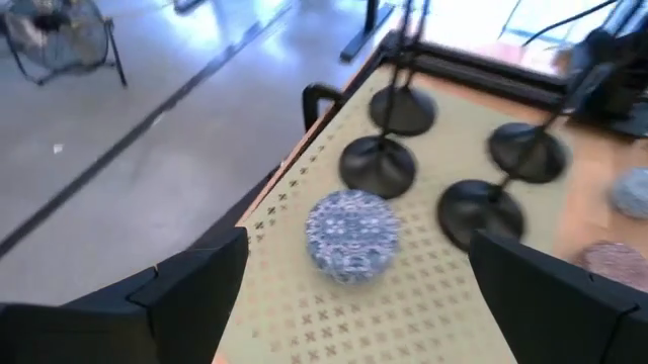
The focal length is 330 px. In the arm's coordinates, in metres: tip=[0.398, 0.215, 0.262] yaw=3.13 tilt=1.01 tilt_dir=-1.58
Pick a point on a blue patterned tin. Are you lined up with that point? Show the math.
Blue patterned tin: at (352, 235)
Spot straight below the gripper: (343, 339)
Gap right in the picture ≈ 0.006 m
Gap up in the picture ≈ 0.055 m
Picture right, in the arm's axes = (cos(yaw), sin(yaw)) = (cos(3.13), sin(3.13)) = (-1.000, 0.012)
Picture up, in the arm's axes = (-sin(yaw), cos(yaw)) = (-0.012, -1.000)
Move = gap right × picture right + gap up × picture up = 0.006 × (-1.000, 0.012) + 0.055 × (-0.012, -1.000) = (-0.007, -0.055) m
Goal = tip + move = (0.398, 0.215) + (-0.007, -0.055) = (0.391, 0.160) m
Distance to move = √((-0.007)² + (-0.055)²) = 0.055 m
Lined up (within 0.02 m)? 0.055 ≥ 0.02, so no
